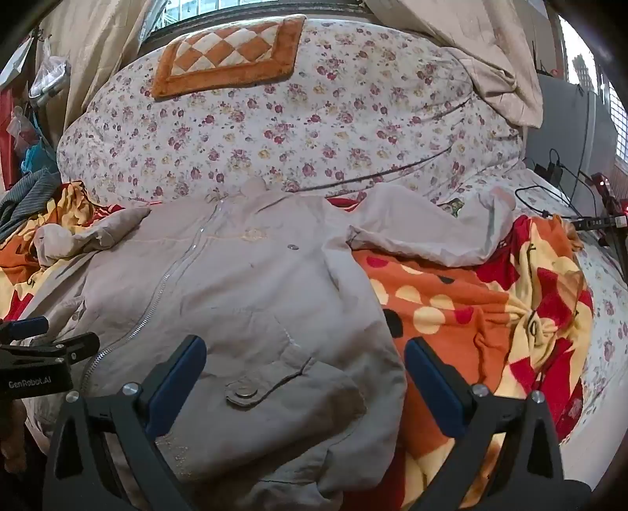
So how far away from us is the surface at column 267, row 142 in this picture, in cm? Return JSON. -> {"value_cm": 48}
So how far away from us is the surface at column 342, row 385 in this picture, in cm? Return JSON. -> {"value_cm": 13}
So how far away from us is the surface at column 408, row 310 in this picture, in cm? Return JSON. -> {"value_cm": 21}
